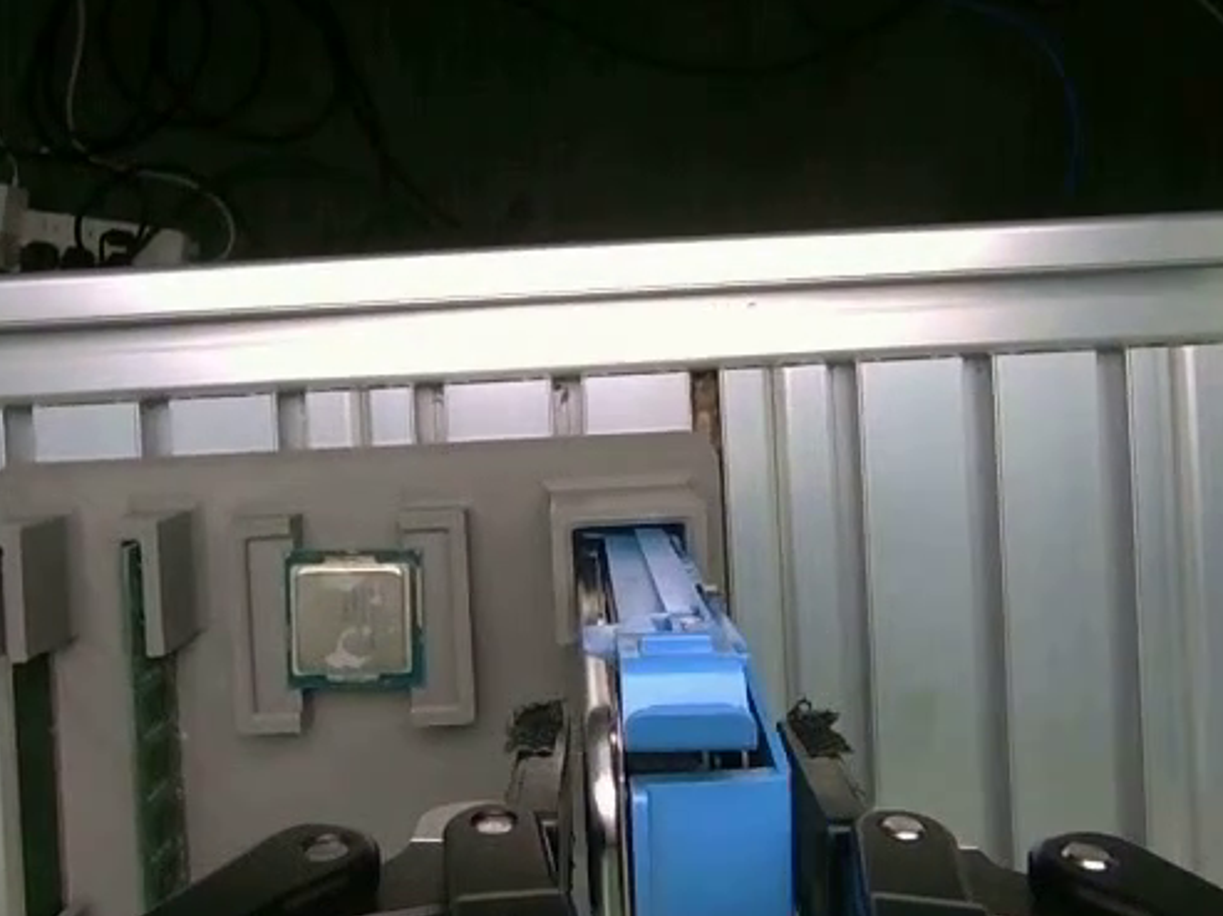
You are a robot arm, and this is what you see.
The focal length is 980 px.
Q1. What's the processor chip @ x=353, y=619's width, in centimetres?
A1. 3.5 cm

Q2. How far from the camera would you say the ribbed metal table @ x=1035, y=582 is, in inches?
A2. 11.0 in

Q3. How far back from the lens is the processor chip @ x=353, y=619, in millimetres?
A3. 258 mm

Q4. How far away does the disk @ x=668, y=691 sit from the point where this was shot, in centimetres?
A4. 12.9 cm

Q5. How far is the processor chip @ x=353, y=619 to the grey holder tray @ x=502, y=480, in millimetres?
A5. 54 mm

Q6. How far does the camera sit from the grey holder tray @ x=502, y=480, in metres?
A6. 0.272 m

